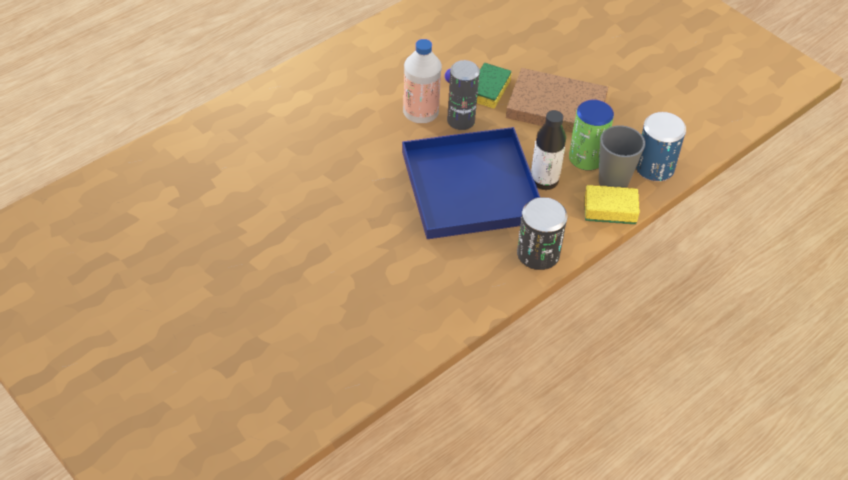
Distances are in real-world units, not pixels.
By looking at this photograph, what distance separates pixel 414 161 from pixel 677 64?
0.597 m

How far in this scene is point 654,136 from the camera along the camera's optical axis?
207.9cm

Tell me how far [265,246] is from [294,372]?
0.869ft

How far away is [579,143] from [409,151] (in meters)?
0.310

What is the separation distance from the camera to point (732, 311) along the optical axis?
9.403ft

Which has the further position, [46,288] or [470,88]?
[470,88]

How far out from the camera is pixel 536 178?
6.962 feet

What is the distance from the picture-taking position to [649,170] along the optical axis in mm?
2137

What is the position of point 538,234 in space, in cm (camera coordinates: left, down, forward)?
(-18.7, -0.9, 194.1)

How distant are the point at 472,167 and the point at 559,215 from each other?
26.7cm

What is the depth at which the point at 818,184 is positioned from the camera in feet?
10.332

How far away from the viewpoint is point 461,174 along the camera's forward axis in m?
2.149

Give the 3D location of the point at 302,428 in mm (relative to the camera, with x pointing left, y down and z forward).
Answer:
(184, 286, 1801)

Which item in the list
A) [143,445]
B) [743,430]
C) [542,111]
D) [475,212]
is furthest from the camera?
[743,430]

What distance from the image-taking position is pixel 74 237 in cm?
202.9

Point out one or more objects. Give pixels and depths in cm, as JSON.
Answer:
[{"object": "can", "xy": [589, 133], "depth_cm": 209.5}, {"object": "cup", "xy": [619, 155], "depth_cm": 205.1}]

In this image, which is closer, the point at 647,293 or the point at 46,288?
the point at 46,288

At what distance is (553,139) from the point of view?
204.4cm
